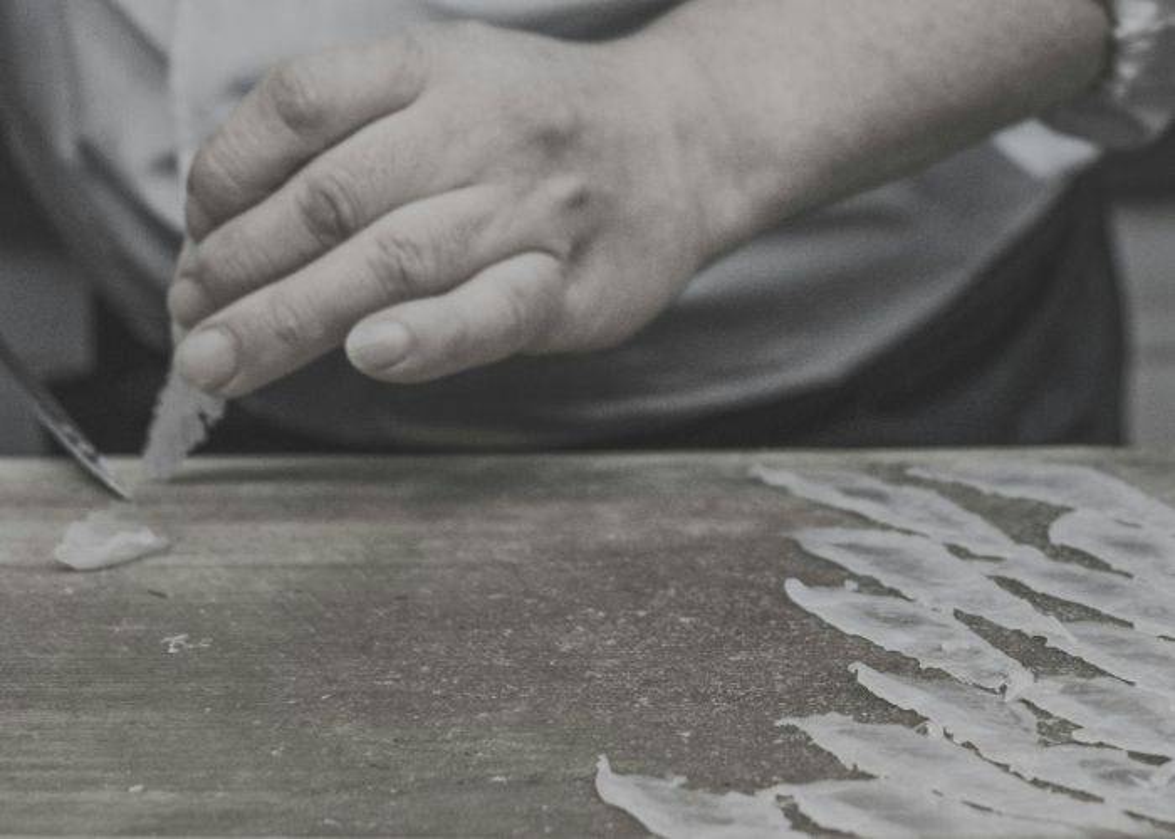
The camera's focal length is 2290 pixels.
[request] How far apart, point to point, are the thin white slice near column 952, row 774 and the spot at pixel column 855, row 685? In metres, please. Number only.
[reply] 0.050
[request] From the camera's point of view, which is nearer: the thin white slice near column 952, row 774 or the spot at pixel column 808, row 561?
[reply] thin white slice near column 952, row 774
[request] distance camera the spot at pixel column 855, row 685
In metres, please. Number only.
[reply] 0.595
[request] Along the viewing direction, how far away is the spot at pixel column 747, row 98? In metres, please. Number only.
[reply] 0.744
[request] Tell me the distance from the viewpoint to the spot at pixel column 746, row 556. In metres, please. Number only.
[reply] 0.684
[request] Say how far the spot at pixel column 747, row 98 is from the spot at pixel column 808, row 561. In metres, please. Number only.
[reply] 0.161
